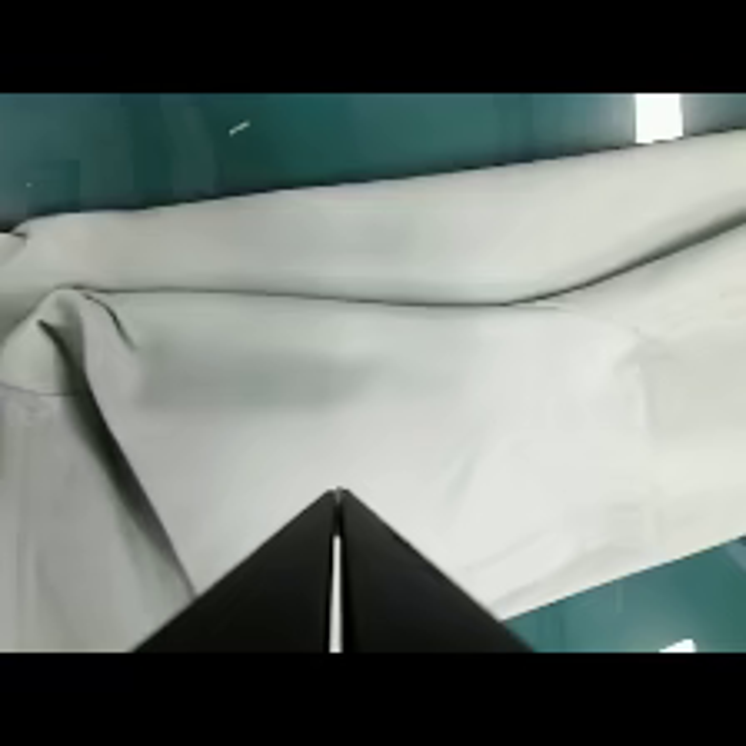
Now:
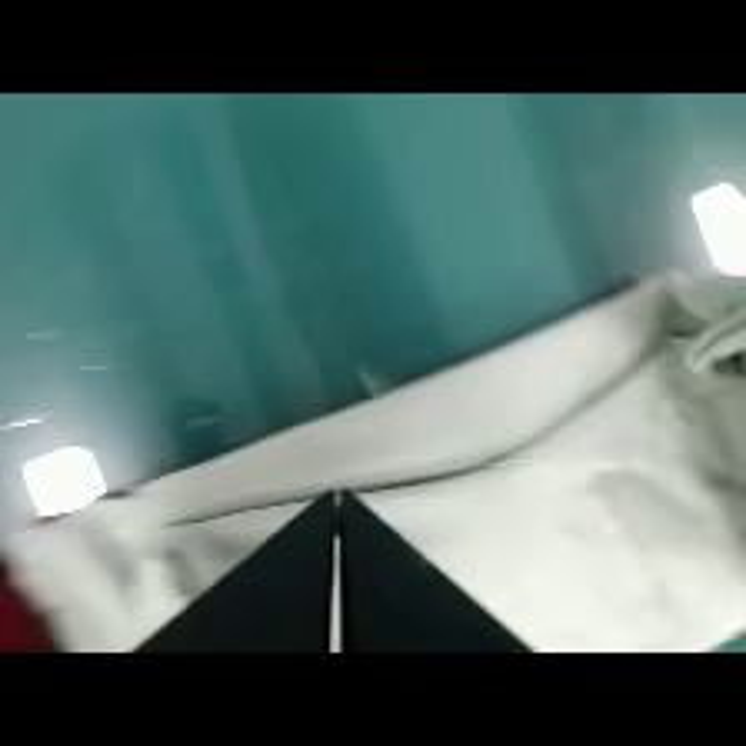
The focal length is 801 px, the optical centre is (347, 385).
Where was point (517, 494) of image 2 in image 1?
[614, 311]
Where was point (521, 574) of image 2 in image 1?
[594, 407]
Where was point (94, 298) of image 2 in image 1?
out of view
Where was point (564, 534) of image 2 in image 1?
[650, 368]
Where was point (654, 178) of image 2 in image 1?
out of view
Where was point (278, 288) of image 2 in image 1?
out of view
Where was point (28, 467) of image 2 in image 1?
out of view
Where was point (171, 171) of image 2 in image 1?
out of view
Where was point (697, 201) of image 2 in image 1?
out of view
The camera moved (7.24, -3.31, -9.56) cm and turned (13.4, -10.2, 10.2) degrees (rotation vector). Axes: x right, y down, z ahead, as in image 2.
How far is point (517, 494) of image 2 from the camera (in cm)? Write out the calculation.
Match in image 1: (614, 311)
Lens distortion: small
With the camera's turn undone = (614, 311) rotated by (-13.4, 10.2, -10.2) degrees = (782, 437)
Shift in x = 782 - 517 = 265 px
Pixels from centre = 782 - 347 = 435 px
Depth = (focal length * move right - pixels from centre * move ahead) / shift = (801 * 7.24 - 435 * (-9.56)) / 265 = (5799.24 - (-4158.6)) / 265 = 9957.84 / 265 = 37.6 cm
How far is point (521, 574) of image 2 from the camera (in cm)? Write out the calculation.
Match in image 1: (594, 407)
Lens distortion: small
With the camera's turn undone = (594, 407) rotated by (-13.4, 10.2, -10.2) degrees = (789, 544)
Shift in x = 789 - 521 = 268 px
Pixels from centre = 789 - 347 = 442 px
Depth = (focal length * move right - pixels from centre * move ahead) / shift = (801 * 7.24 - 442 * (-9.56)) / 268 = (5799.24 - (-4225.52)) / 268 = 10024.76 / 268 = 37.4 cm
